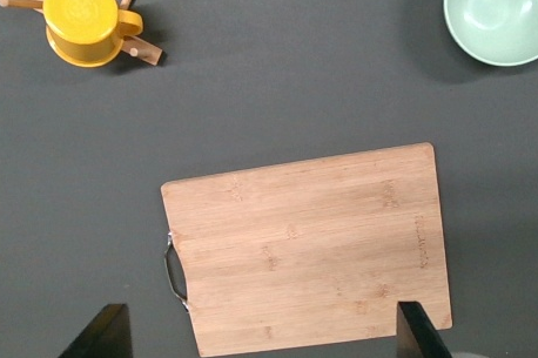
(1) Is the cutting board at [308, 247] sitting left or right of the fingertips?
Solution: right
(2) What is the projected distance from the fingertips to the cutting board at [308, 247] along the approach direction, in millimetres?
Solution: 389 mm
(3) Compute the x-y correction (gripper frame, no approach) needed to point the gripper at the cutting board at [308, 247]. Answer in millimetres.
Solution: 28 mm to the right; 79 mm down
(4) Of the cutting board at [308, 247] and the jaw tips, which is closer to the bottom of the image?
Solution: the jaw tips
